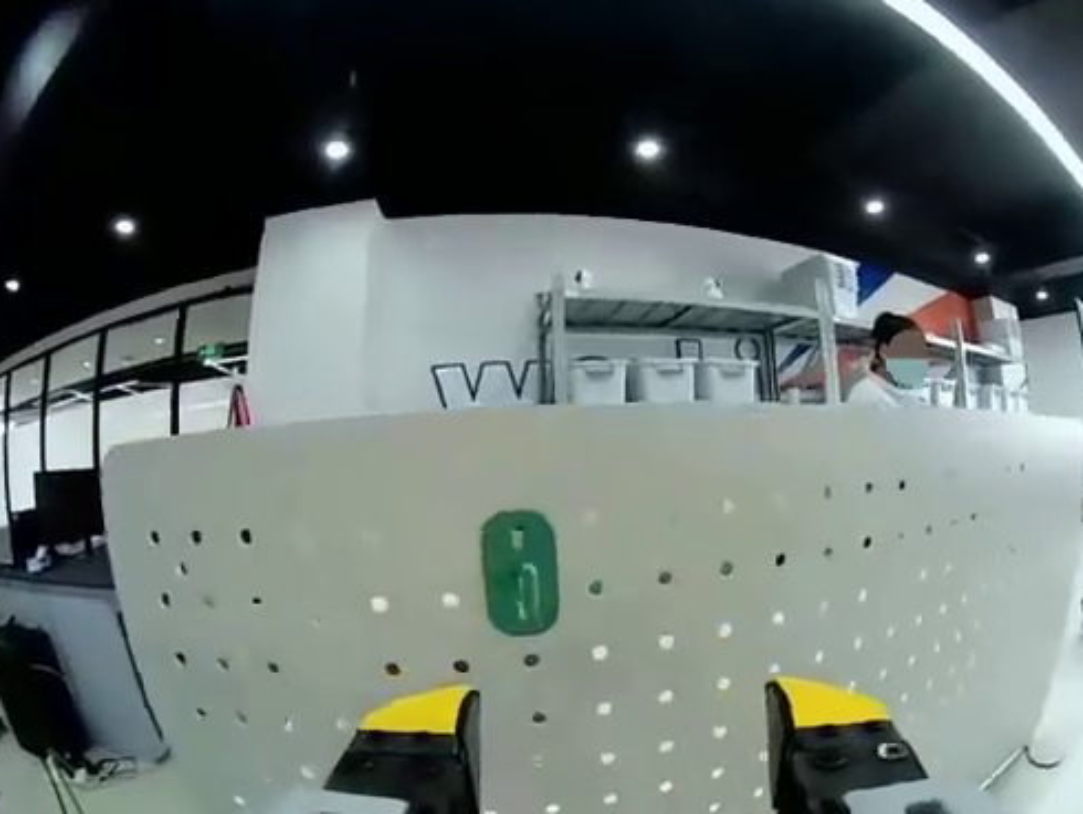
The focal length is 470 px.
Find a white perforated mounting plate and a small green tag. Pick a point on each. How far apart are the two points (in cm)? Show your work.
White perforated mounting plate: pixel (880, 549), depth: about 19.9 cm
Small green tag: pixel (518, 538), depth: about 15.5 cm
Gap across the image: about 16.3 cm
Depth gap = 19.9 - 15.5 = 4.4 cm
Total distance = sqrt(gap across the image^2 + depth gap^2) = sqrt(16.3^2 + 4.4^2) = 16.9 cm
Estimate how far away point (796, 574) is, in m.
0.186
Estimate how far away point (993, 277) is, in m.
3.359
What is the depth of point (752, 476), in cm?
17.7
